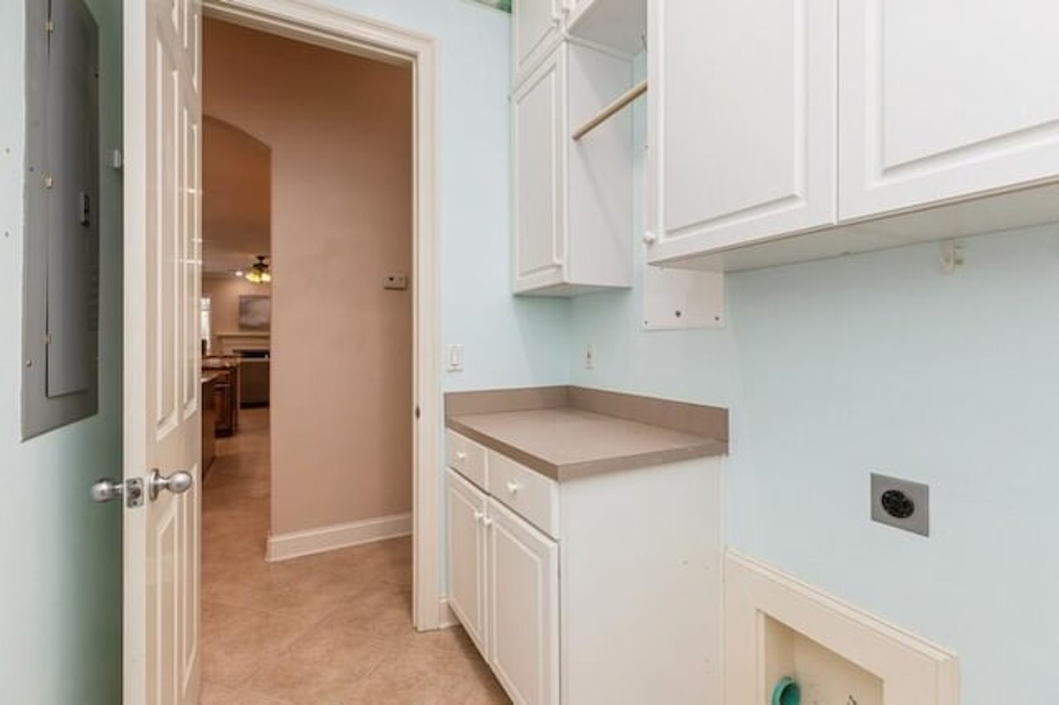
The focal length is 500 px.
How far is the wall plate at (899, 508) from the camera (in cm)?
111.6
